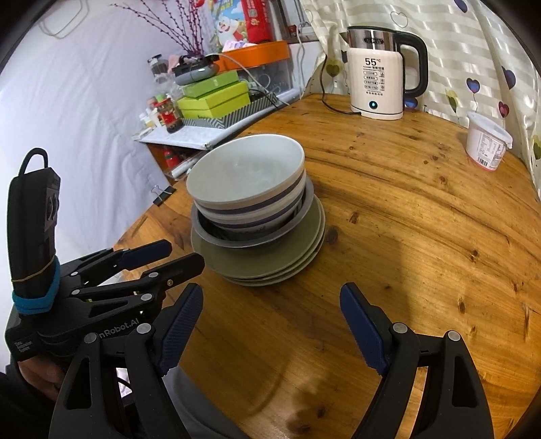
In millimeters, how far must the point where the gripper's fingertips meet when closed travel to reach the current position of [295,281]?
83

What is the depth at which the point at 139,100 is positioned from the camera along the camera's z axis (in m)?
0.778

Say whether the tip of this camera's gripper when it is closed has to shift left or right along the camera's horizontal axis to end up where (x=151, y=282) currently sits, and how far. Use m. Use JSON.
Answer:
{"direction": "left", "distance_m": 0.078}

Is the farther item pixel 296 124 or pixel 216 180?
pixel 296 124

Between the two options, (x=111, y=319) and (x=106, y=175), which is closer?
(x=111, y=319)

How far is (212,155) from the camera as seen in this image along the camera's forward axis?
211 millimetres

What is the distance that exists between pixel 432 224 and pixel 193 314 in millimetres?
270

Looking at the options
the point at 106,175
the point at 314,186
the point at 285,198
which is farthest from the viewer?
the point at 106,175

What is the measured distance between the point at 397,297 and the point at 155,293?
20.5cm

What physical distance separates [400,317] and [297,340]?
0.328 feet

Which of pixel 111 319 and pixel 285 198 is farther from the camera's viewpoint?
pixel 285 198

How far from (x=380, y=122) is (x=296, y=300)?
1.435ft

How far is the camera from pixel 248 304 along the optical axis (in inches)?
7.97

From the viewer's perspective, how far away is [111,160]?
0.818 m

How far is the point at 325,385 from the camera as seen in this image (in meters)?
0.135

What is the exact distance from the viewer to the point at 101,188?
0.831 metres

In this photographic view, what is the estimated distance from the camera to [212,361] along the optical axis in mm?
169

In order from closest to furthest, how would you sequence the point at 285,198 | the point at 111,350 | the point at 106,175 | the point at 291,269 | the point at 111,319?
the point at 111,350, the point at 111,319, the point at 285,198, the point at 291,269, the point at 106,175

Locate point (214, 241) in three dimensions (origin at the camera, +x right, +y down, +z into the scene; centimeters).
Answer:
(-4.9, 1.1, 17.9)

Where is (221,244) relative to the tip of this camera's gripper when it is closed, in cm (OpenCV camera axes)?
(-4.3, -2.3, 4.7)

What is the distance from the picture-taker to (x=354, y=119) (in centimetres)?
41.2

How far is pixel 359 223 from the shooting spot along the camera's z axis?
0.233m

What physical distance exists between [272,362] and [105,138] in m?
1.175

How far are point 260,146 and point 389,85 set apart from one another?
381 mm

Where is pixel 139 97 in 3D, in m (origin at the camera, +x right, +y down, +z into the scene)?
(-0.691, -0.694, 0.767)

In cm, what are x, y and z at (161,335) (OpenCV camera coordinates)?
(-4.4, 4.3, 6.7)

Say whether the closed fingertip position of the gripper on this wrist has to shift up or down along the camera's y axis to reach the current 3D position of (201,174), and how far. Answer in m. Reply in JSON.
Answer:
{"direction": "up", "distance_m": 0.090}
